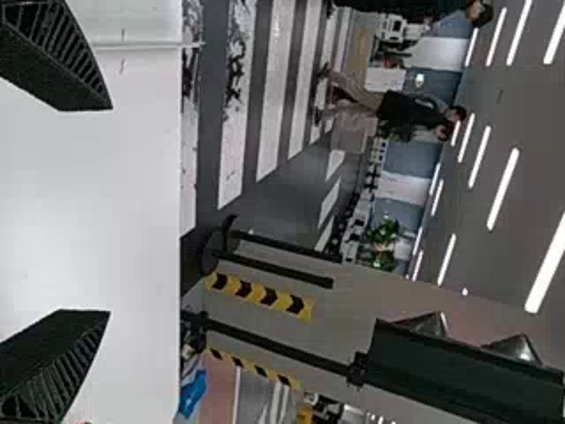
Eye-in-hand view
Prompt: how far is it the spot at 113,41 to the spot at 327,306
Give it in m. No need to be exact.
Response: 2.4 meters.

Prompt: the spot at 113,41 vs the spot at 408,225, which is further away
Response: The spot at 408,225.

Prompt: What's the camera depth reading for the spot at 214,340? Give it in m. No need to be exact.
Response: 2.9 meters.

